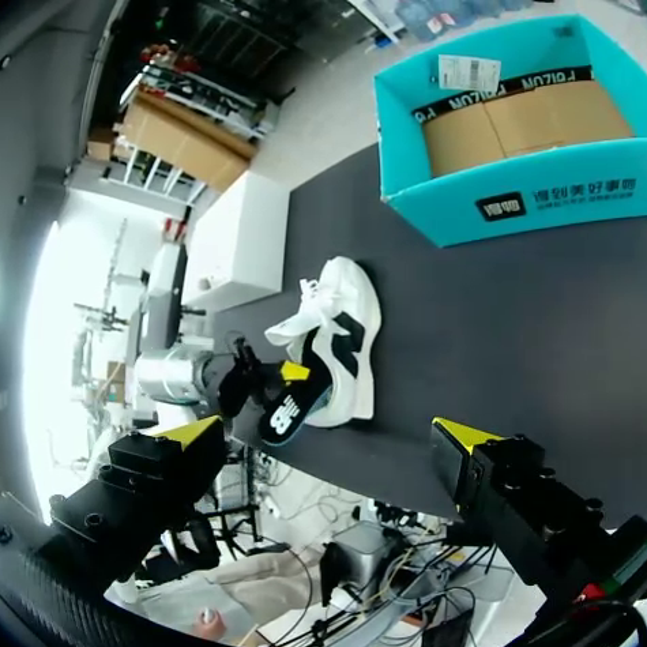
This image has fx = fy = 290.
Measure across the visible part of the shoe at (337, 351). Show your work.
True span ≈ 25.9 cm
Edges: (304, 279), (369, 419)
Span in pixels = sqrt((369 - 304)^2 + (419 - 279)^2) = 154 px
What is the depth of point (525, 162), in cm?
19.5
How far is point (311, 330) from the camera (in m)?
0.445
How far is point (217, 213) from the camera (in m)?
0.804
